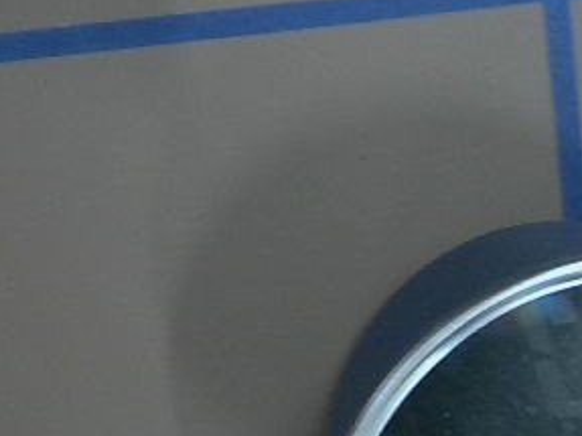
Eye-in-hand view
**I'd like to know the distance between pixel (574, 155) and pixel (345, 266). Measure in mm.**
93 mm.

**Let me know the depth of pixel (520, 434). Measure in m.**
0.334 m.

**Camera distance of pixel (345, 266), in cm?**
34.2 cm.

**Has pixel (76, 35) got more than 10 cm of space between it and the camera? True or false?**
True.

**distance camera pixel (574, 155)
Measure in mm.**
336 mm.

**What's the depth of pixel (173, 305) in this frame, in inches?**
13.6 in.

